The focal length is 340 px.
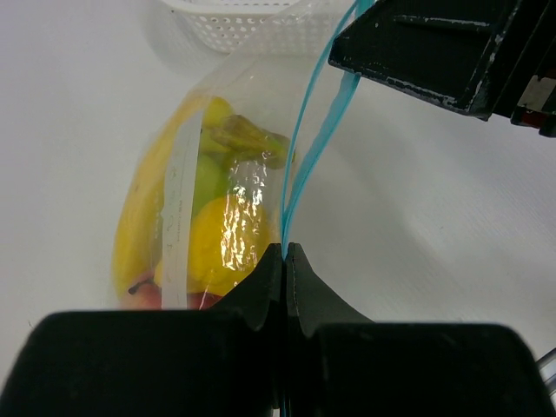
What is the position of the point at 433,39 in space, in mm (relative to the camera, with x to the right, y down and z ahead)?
(53, -60, 118)

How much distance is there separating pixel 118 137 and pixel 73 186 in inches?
2.73

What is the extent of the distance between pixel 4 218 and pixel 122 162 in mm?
137

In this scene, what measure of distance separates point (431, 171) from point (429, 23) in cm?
22.7

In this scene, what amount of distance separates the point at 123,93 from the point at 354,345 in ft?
1.382

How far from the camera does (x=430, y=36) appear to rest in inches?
4.70

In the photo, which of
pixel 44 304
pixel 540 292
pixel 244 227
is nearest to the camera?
pixel 244 227

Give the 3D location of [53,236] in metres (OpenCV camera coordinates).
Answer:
(-0.233, 0.028, 0.342)

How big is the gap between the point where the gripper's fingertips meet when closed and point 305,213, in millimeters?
177

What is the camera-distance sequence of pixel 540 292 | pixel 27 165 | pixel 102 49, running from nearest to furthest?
1. pixel 540 292
2. pixel 27 165
3. pixel 102 49

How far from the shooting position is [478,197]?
31.3 cm

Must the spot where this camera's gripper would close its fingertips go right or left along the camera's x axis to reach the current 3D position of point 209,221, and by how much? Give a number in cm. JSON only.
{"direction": "left", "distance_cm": 4.7}

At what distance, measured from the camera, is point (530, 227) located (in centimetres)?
30.3

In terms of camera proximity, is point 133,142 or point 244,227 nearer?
point 244,227

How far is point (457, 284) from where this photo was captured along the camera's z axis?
0.296 m

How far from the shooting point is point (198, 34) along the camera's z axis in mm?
356

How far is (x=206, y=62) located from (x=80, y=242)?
0.235m

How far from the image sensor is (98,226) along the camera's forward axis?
0.340 m

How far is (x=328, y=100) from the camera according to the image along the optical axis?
0.353 meters

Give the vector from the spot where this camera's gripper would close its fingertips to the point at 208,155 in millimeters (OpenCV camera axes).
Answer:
(-51, -55, 83)

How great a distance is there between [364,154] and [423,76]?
215mm

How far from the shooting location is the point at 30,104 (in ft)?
1.278

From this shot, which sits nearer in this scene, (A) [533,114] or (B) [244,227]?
(A) [533,114]

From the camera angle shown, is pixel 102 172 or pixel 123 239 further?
pixel 102 172

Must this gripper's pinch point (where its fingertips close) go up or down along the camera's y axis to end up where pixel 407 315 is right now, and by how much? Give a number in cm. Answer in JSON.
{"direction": "down", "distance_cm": 7.3}

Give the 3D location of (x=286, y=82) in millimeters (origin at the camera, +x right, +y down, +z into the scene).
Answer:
(4, -135, 363)

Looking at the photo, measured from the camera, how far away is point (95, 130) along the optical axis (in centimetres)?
37.1
